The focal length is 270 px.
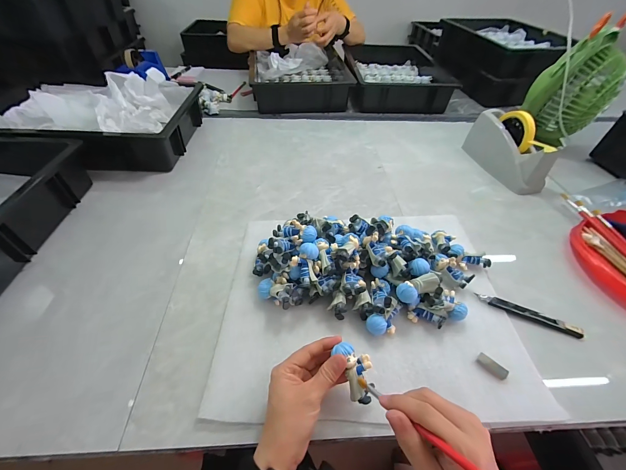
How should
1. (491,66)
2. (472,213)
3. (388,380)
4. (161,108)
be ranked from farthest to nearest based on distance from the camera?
(491,66) > (161,108) > (472,213) > (388,380)

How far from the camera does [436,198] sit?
22.83 inches

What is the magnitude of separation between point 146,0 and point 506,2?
2149mm

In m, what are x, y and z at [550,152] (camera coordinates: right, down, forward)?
(0.465, -0.161, 0.536)

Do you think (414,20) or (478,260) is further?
(414,20)

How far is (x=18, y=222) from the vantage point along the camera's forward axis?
0.399 meters

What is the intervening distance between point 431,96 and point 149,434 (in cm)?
99.6

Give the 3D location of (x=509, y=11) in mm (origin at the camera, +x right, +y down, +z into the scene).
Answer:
(946, -1080, 1320)

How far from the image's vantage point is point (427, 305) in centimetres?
37.7

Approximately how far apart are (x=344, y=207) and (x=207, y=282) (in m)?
0.289

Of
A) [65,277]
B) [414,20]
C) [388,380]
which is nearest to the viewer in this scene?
[388,380]

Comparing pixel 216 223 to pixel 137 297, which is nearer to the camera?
pixel 137 297

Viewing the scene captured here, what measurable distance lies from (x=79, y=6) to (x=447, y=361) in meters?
1.093

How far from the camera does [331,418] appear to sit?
0.304m

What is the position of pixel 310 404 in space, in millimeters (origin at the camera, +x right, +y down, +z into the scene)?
(-3, 160, 258)

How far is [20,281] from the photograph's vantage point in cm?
40.4

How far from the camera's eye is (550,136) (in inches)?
29.40

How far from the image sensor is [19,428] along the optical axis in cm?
28.6

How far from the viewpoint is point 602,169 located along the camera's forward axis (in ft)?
2.207

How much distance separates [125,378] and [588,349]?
0.603 meters

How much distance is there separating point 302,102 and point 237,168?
333mm

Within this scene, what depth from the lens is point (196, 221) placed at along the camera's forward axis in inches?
20.25
